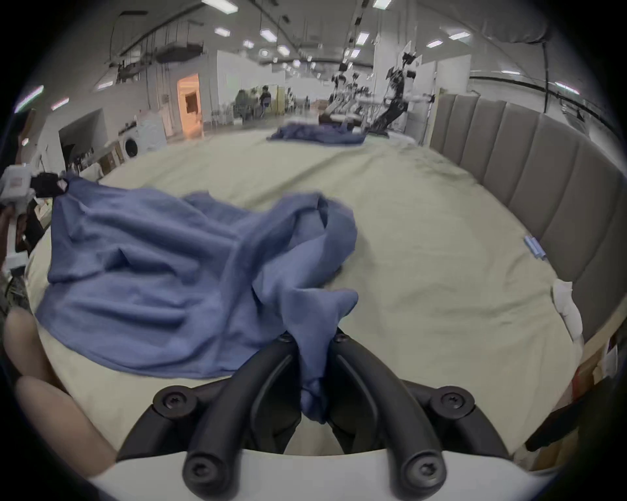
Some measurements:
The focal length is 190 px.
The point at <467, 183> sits 43 cm from the camera.
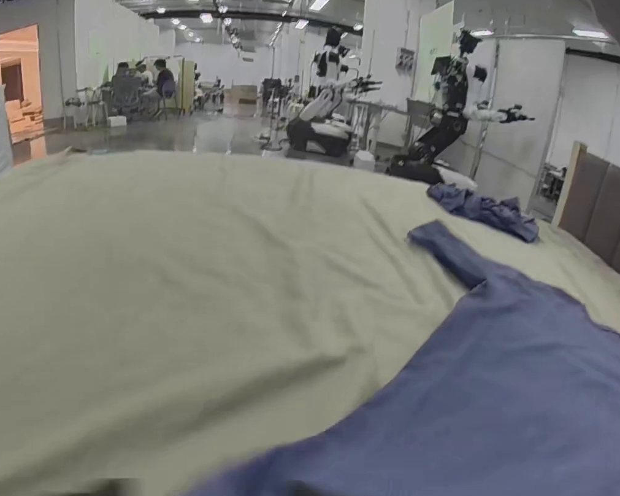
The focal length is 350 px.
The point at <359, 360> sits 27 cm from the camera.
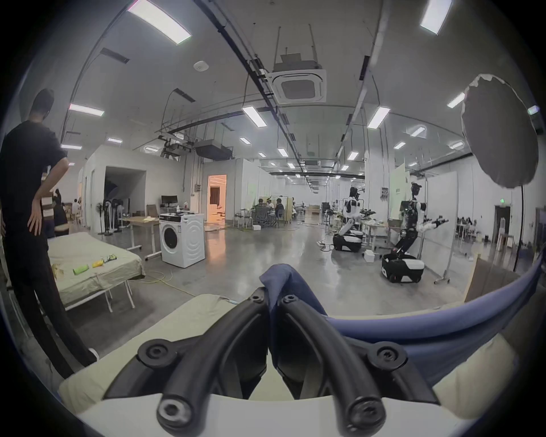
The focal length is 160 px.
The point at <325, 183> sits 780 cm from the camera.
